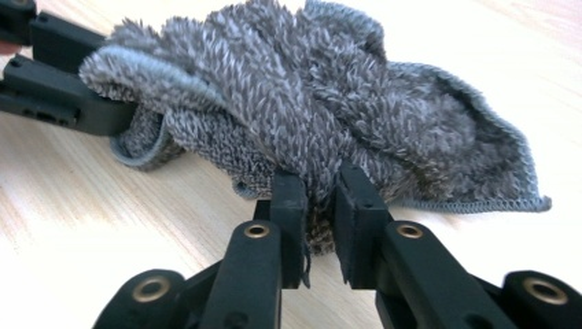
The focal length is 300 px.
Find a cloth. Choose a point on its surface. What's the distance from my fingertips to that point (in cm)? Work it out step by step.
Where the fingertips would meet: at (314, 181), depth: about 11.2 cm
Cloth: at (309, 103), depth: about 9.3 cm
Forward = object depth - fingertip depth = 9.3 - 11.2 = -1.9 cm
Right of the fingertips: about -0.3 cm
Down from the fingertips: about -2.5 cm
Total distance = sqrt(forward^2 + right^2 + down^2) = sqrt((-1.9)^2 + (-0.3)^2 + (-2.5)^2) = 3.2 cm
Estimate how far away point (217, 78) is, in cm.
8.8
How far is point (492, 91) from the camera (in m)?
0.182
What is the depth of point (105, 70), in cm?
10.5
